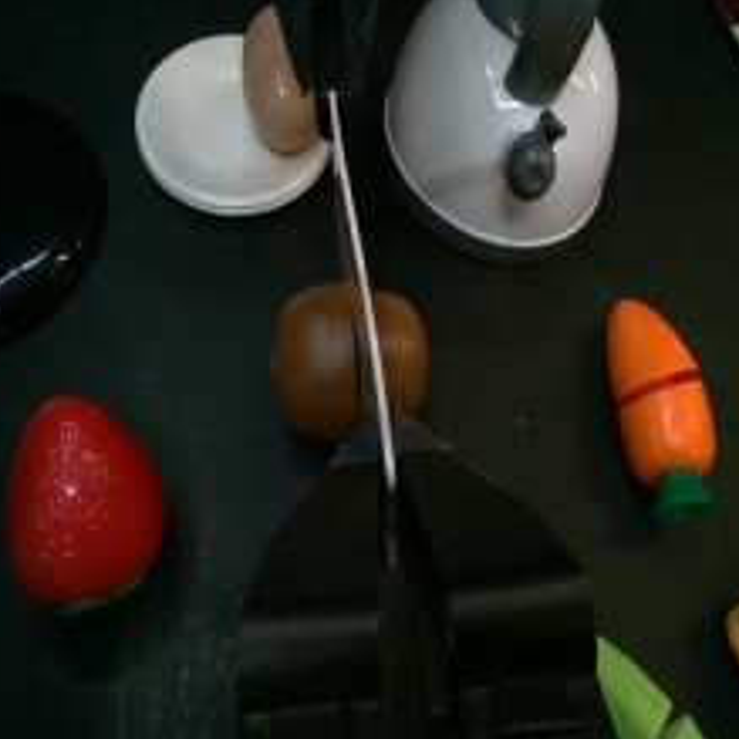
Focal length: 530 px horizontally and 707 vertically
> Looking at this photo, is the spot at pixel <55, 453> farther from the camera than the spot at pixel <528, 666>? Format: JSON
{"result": true}
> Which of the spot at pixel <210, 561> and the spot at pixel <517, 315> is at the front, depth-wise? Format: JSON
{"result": "spot at pixel <210, 561>"}
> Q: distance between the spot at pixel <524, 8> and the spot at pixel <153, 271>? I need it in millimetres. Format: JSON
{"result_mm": 200}
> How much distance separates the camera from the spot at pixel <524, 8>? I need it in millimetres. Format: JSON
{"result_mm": 237}
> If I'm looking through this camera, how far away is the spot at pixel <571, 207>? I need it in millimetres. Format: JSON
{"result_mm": 276}
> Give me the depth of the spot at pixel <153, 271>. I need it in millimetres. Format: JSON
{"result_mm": 262}
